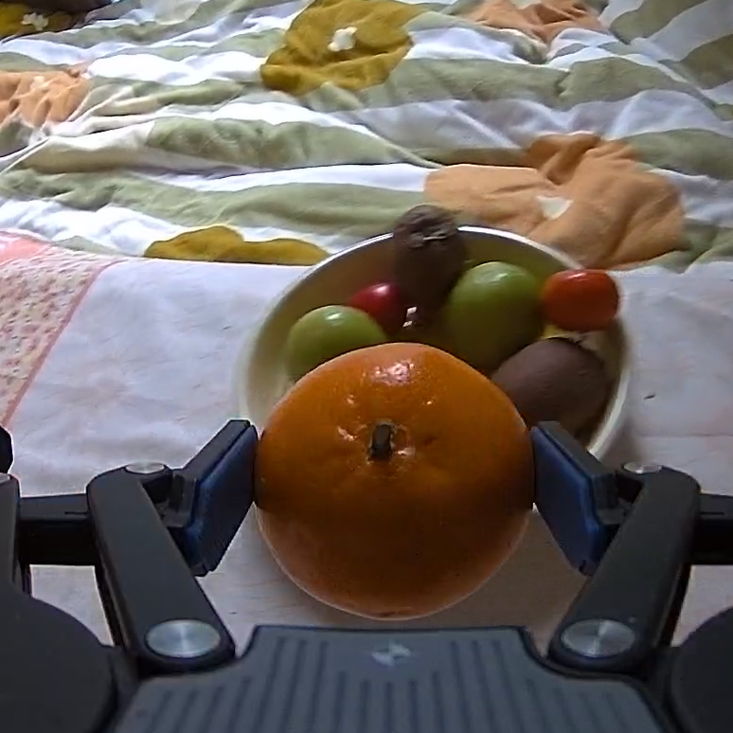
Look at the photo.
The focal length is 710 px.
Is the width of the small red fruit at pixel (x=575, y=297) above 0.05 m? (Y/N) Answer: N
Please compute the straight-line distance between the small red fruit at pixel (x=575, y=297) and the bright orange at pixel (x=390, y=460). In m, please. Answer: roughly 0.233 m
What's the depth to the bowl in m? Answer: roughly 0.412 m
